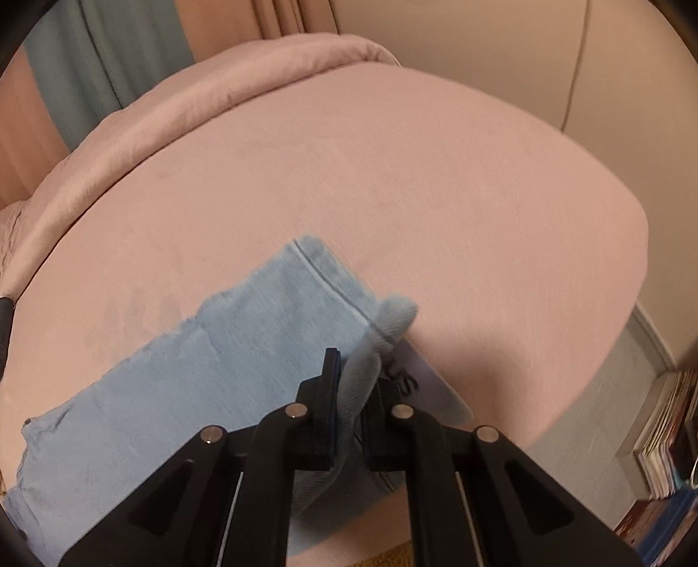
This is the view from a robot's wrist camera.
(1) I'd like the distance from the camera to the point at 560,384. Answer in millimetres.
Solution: 122 mm from the camera.
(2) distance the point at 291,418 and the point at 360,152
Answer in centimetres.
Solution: Around 25.8 cm, point to point.
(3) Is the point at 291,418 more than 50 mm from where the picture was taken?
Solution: Yes.
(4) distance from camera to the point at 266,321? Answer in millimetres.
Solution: Looks like 166 mm.
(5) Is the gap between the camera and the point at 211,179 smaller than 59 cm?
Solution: Yes.
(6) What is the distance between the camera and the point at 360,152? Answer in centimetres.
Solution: I'd say 26.1 cm.
